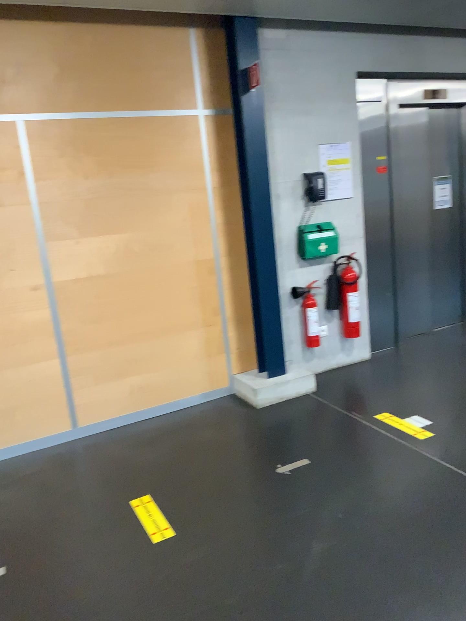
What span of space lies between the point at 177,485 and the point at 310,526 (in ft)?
2.58

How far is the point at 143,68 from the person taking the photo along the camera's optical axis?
335cm

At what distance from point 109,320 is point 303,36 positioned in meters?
2.47

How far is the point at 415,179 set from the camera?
15.2 ft

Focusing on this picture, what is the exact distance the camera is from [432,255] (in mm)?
4887

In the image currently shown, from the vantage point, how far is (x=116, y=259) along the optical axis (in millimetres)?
3441

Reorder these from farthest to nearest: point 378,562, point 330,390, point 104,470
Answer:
point 330,390
point 104,470
point 378,562

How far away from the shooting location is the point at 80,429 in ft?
11.4

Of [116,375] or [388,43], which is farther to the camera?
[388,43]

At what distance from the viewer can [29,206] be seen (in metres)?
3.15

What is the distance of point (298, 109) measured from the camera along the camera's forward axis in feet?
12.6

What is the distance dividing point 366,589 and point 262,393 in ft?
6.10

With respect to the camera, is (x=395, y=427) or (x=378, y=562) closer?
(x=378, y=562)

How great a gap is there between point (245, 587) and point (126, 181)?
2.48m

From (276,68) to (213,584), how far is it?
129 inches

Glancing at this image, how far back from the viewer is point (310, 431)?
125 inches

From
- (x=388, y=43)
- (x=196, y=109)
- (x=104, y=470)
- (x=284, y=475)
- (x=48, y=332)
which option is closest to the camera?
(x=284, y=475)

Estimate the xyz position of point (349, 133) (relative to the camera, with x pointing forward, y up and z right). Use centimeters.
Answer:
(407, 135, 93)

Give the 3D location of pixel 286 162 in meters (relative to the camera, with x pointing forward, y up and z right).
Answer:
(3.85, 1.05, 0.41)

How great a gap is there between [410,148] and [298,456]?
304 centimetres

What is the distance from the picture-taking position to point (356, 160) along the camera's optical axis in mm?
4137

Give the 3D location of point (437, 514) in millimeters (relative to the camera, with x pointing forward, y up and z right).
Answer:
(2268, -927, 901)

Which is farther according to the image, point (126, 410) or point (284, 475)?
point (126, 410)
